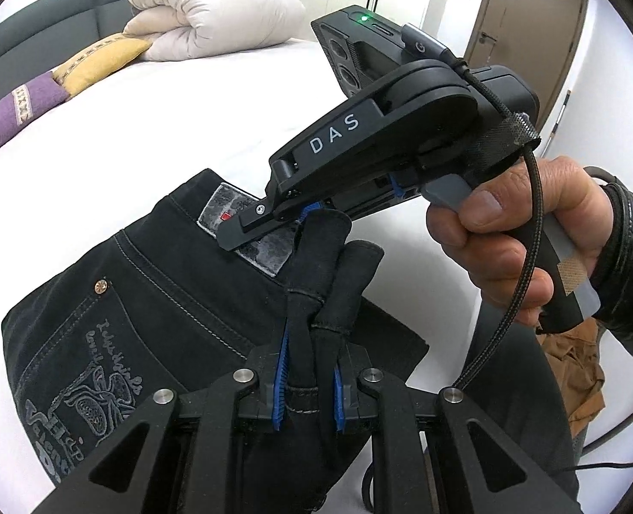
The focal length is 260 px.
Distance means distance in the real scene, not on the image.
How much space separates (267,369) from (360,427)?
0.115 ft

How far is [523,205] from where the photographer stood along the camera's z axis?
84 millimetres

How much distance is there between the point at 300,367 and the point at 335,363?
1.3 centimetres

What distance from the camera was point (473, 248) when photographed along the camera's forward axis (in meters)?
0.113

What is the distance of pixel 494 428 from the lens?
4.7cm

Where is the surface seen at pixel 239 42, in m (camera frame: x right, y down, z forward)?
(-0.258, -0.746, 0.669)

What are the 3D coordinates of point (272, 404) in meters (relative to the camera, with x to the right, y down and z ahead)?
(-0.012, 0.042, 0.066)

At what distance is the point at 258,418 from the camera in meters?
0.061

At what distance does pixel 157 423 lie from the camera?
4.8 cm

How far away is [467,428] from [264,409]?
55 mm

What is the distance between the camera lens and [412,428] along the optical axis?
0.171 ft

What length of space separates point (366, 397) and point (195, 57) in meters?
0.984

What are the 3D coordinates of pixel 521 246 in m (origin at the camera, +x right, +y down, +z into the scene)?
(0.094, -0.005, 0.095)

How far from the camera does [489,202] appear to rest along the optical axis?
9.4 cm

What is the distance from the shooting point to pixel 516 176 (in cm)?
8.4

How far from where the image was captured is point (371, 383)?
72 mm

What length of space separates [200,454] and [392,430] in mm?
45
